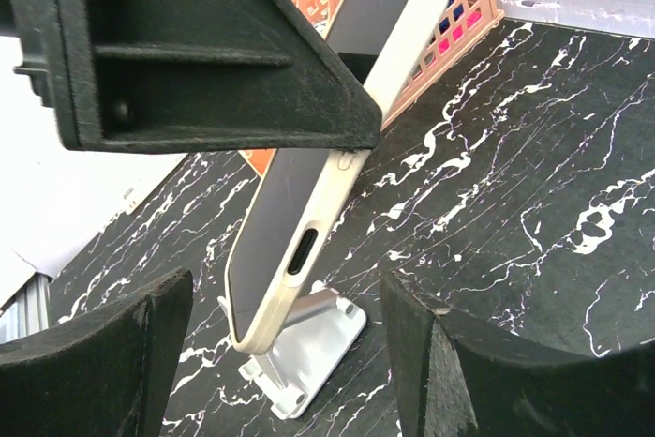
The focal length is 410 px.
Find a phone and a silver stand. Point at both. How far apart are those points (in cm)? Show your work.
Phone: pixel (311, 175), depth ≈ 14.9 cm
Silver stand: pixel (291, 369), depth ≈ 35.8 cm
Gap in the image plane ≈ 14.4 cm
Depth gap = 35.8 - 14.9 = 20.9 cm
Distance = sqrt(gap in the image plane^2 + depth gap^2) = sqrt(14.4^2 + 20.9^2) = 25.4 cm
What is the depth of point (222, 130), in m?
0.115
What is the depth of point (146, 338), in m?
0.104
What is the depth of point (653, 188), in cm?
29.1
